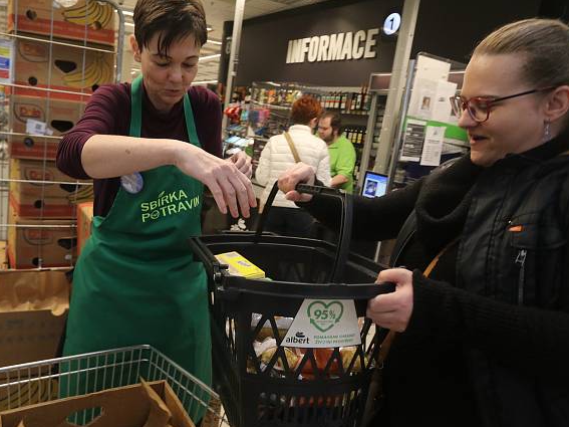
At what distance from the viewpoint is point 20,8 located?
226 cm

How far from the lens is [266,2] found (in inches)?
394

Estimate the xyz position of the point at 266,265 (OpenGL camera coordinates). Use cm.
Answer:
(-4, -12, -113)

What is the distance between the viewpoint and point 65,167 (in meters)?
1.18

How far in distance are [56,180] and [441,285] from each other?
223 cm

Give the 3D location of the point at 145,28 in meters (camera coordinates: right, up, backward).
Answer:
(-0.38, 0.50, -1.29)

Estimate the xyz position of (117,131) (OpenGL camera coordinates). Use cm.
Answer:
(-49, 24, -141)

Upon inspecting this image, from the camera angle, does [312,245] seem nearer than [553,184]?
No

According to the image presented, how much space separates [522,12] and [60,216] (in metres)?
5.79

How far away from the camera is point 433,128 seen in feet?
14.6

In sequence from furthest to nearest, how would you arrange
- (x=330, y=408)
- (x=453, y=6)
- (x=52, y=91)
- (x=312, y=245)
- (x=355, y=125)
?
(x=355, y=125)
(x=453, y=6)
(x=52, y=91)
(x=312, y=245)
(x=330, y=408)

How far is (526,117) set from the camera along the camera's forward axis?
3.31 feet

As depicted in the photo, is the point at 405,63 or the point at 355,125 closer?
the point at 405,63

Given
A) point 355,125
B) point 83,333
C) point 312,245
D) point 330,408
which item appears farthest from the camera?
point 355,125

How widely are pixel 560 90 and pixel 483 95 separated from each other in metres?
0.14

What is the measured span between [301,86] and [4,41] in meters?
5.12

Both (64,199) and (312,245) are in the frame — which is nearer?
(312,245)

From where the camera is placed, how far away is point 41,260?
249 cm

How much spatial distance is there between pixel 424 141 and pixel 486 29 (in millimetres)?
2862

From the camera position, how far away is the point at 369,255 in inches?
203

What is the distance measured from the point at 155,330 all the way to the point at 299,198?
1.92 ft

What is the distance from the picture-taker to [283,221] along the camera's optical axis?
4668mm

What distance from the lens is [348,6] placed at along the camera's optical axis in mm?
8765
